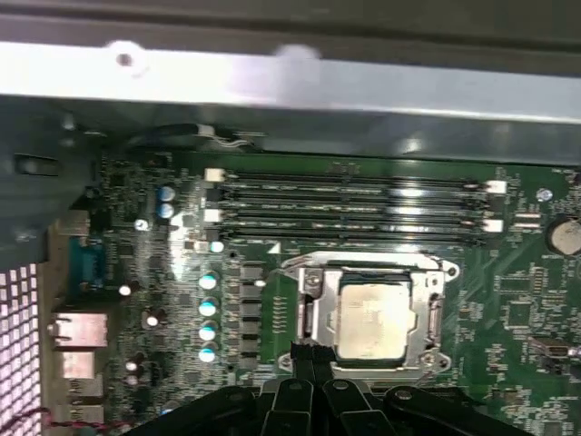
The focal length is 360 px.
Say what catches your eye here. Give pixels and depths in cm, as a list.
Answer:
- cpu [372,317]: 20.2 cm

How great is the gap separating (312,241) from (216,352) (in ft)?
0.273

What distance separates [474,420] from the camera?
0.293 ft

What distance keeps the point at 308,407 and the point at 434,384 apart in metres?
0.162

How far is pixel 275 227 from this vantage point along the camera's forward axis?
0.202m

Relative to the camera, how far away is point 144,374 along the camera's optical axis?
198 millimetres

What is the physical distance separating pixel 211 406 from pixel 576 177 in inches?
9.22

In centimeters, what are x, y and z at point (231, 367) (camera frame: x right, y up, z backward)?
(-3.3, -8.4, -20.9)

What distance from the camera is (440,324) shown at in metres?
0.209

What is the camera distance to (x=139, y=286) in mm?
201

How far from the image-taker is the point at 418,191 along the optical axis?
203mm

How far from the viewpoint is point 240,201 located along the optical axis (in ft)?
0.647

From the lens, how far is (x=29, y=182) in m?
0.114

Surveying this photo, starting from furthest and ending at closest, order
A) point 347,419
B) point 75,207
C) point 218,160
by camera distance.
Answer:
1. point 218,160
2. point 75,207
3. point 347,419

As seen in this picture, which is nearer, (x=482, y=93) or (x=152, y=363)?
(x=482, y=93)

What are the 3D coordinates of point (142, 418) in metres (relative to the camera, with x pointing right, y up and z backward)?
(-0.083, -0.111, -0.203)

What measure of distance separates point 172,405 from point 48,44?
0.683 feet

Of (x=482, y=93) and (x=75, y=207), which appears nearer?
(x=482, y=93)
